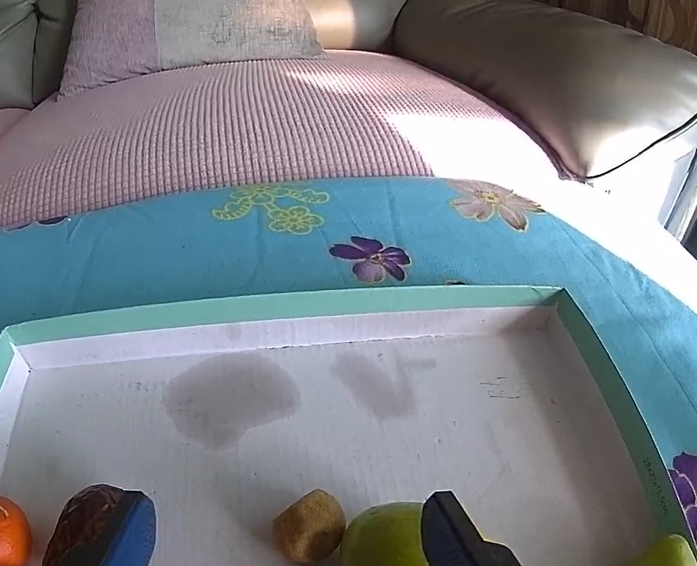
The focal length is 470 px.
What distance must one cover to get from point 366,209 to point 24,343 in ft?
0.767

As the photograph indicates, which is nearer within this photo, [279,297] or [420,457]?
[420,457]

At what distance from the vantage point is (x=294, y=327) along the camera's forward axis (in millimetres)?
220

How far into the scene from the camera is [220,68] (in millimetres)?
593

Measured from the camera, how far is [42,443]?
0.168 metres

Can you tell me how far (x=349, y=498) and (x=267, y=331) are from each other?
0.289 ft

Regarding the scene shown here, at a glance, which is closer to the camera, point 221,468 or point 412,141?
point 221,468

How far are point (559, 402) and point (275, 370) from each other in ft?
0.460

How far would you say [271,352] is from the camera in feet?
0.722

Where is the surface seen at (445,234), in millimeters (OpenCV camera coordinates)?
(66, -34, 314)

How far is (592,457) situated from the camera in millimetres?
188

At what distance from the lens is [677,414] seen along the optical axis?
209 millimetres

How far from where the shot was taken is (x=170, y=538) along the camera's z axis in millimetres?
145

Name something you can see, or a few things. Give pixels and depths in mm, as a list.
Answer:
- dark wrinkled fruit [79,525]: 119 mm
- small brown fruit [305,536]: 137 mm
- shallow mint-rimmed tray [287,309]: 214 mm

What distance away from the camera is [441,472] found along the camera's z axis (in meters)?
0.178

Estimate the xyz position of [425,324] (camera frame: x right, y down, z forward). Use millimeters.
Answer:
(39, 20, 233)

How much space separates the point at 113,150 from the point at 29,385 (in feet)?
0.942

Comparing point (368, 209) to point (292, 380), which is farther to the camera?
point (368, 209)
